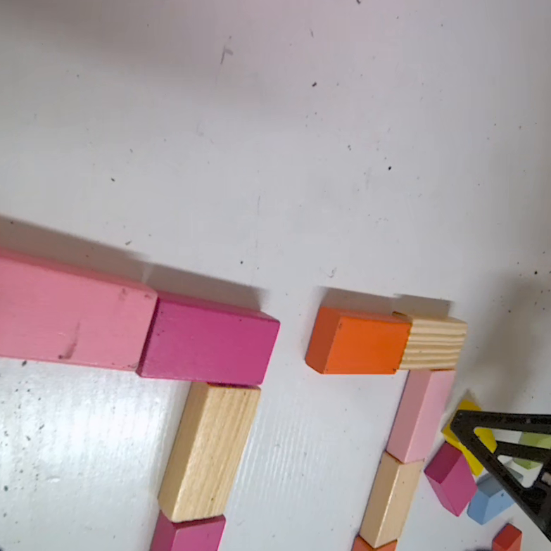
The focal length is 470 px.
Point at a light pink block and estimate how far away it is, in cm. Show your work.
Pixel: (422, 407)
Opposite edges: (405, 463), (433, 370)
Span in pixels = √((433 − 405)² + (463 − 370)²) = 97 px
Physical span ≈ 5.9 cm
Distance = focal length × physical span / span in pixels = 470 × 5.9 / 97 = 28.6 cm
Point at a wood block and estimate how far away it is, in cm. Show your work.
Pixel: (206, 448)
Opposite edges: (186, 521), (226, 387)
Span in pixels = √((226 − 186)² + (521 − 387)²) = 140 px
Physical span ≈ 6.0 cm
Distance = focal length × physical span / span in pixels = 470 × 6.0 / 140 = 20.1 cm
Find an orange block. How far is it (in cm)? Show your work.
Pixel: (357, 343)
Opposite edges: (354, 373), (362, 312)
Span in pixels = √((362 − 354)² + (373 − 312)²) = 62 px
Physical span ≈ 3.1 cm
Distance = focal length × physical span / span in pixels = 470 × 3.1 / 62 = 23.5 cm
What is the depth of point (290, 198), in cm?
20.5
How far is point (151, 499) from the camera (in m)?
0.21
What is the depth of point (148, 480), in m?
0.21
